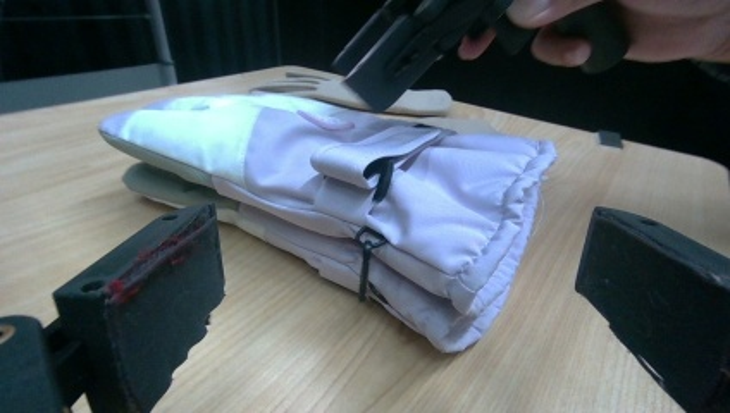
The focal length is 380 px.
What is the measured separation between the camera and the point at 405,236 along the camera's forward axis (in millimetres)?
135

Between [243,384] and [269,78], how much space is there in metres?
0.51

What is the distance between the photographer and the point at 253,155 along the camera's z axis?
17.4cm

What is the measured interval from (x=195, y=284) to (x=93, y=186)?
0.826 ft

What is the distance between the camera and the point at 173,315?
6.8 centimetres

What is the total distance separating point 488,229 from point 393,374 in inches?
2.74

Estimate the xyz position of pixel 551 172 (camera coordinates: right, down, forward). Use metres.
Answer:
(0.160, -0.029, 0.318)

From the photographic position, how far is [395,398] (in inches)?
5.54

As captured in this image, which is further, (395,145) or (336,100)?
(336,100)

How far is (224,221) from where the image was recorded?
0.23m

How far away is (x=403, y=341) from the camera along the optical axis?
0.16 meters

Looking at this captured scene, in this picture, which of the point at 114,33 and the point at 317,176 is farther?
the point at 114,33

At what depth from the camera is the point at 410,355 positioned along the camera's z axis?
0.16 metres

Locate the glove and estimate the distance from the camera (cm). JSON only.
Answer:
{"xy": [345, 207], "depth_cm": 15.0}

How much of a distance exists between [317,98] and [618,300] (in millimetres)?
404

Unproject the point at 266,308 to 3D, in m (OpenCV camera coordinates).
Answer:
(-0.047, 0.048, 0.176)

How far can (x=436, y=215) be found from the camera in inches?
5.30

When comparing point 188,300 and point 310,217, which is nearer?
point 188,300
